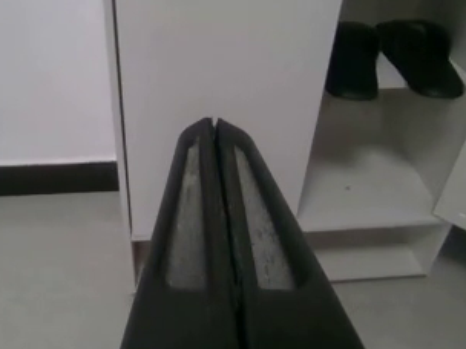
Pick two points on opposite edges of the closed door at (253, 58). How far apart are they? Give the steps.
True size: about 24.4 cm
Edge pixels: (120, 58), (328, 58)
Size in pixels = 328 - 120 = 208 px
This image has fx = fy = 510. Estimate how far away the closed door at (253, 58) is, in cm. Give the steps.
Distance from the camera = focal length * true size / size in pixels = 510 * 24.4 / 208 = 59.8 cm
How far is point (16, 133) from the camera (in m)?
0.959
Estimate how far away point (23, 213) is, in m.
1.002
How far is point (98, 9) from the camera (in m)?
0.819
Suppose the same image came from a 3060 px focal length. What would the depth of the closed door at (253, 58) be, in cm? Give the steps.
Distance from the camera = focal length * true size / size in pixels = 3060 * 24.4 / 208 = 359.0 cm
